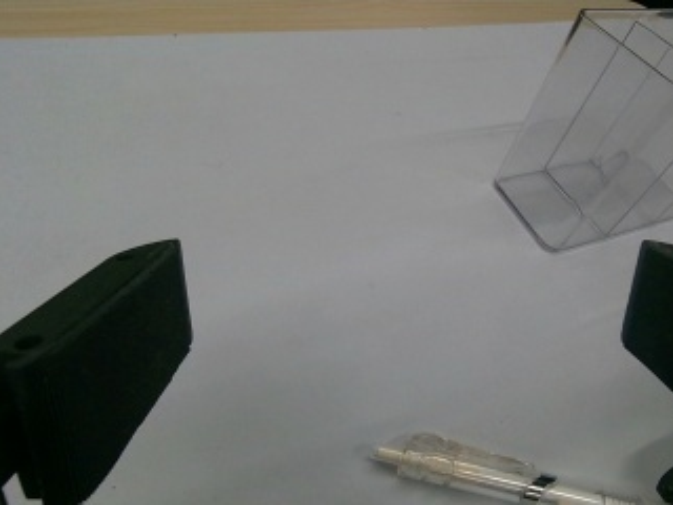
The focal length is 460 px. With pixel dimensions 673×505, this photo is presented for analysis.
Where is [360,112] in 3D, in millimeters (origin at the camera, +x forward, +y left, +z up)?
(295, -16, 90)

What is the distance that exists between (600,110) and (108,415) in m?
0.208

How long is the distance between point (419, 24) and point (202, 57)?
22.6 cm

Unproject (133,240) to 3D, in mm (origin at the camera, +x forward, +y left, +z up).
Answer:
(213, 91, 5)

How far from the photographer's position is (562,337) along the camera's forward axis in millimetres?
205

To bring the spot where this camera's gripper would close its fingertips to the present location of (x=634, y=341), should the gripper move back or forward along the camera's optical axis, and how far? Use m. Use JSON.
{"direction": "back", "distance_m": 0.024}

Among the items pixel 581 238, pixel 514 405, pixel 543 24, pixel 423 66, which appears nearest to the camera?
pixel 514 405

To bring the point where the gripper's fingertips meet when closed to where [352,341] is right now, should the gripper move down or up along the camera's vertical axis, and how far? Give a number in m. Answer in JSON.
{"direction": "down", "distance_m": 0.030}

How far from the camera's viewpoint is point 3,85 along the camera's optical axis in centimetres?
26.9

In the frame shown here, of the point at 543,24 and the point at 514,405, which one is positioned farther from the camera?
the point at 543,24

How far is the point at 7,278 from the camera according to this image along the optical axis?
0.195 meters

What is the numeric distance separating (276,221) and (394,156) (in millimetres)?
88

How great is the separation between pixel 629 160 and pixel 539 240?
0.066 m

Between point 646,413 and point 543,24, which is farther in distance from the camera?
point 543,24

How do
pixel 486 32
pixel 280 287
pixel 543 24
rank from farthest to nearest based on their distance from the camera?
1. pixel 543 24
2. pixel 486 32
3. pixel 280 287

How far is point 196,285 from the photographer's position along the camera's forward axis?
20.2 cm

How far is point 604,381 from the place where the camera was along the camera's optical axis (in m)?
0.193

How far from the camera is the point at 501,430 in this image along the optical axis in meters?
0.175

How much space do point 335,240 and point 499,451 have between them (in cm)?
11.8

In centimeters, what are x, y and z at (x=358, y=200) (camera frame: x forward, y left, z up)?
(24.5, -1.2, 2.8)

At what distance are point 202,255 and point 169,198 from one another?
3.9 centimetres

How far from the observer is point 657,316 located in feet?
0.268

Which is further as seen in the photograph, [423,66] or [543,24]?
[543,24]

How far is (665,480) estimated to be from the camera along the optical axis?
155mm

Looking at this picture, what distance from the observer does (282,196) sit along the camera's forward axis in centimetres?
24.1

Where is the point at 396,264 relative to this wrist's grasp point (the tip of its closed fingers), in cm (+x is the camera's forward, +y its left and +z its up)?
(10.9, -1.0, 0.2)

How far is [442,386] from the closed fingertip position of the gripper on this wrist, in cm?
9.0
